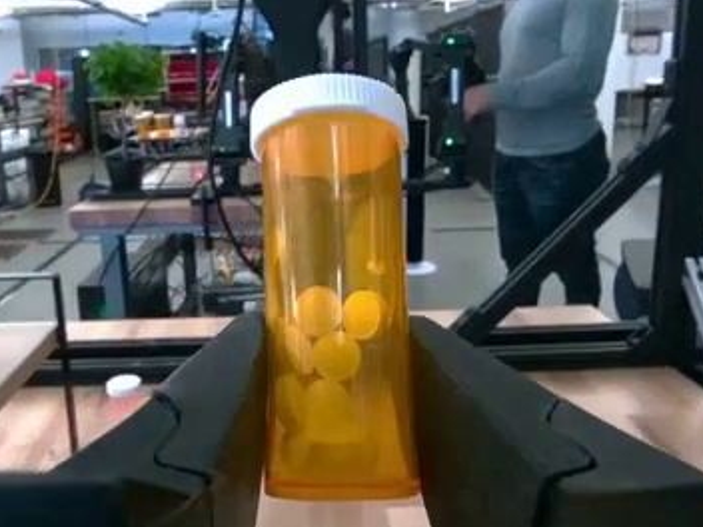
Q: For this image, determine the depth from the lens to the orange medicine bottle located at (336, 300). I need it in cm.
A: Measured from the camera, the orange medicine bottle located at (336, 300) is 9.7 cm away.
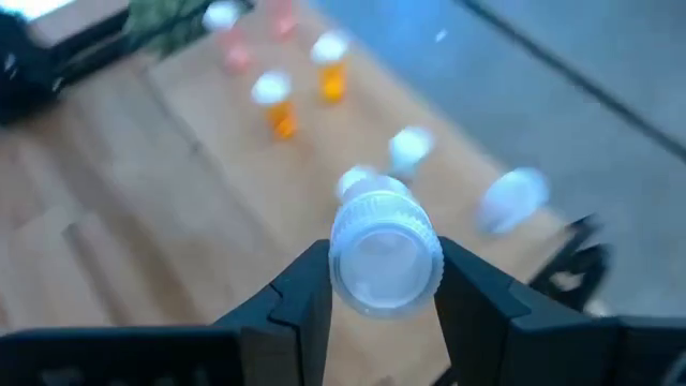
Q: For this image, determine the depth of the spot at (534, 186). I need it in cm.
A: Measured from the camera, the spot at (534, 186) is 24.2 cm away.
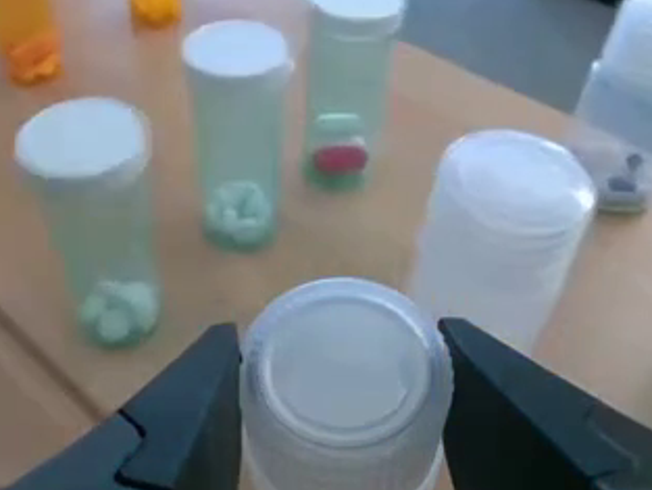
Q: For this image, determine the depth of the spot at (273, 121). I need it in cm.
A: Measured from the camera, the spot at (273, 121) is 17.1 cm away.
